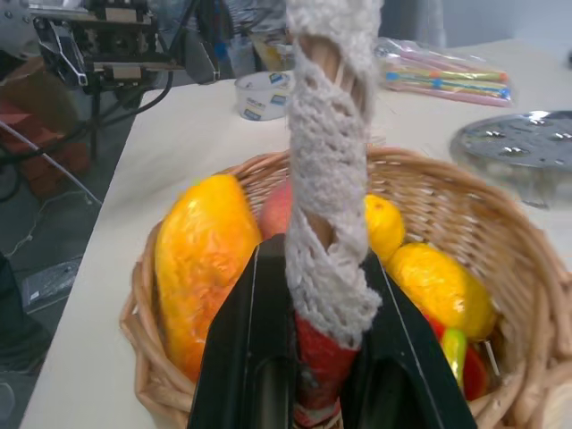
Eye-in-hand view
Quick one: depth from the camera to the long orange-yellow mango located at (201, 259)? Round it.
16 cm
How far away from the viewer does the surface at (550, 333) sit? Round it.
15 cm
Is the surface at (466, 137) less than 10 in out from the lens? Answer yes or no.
No
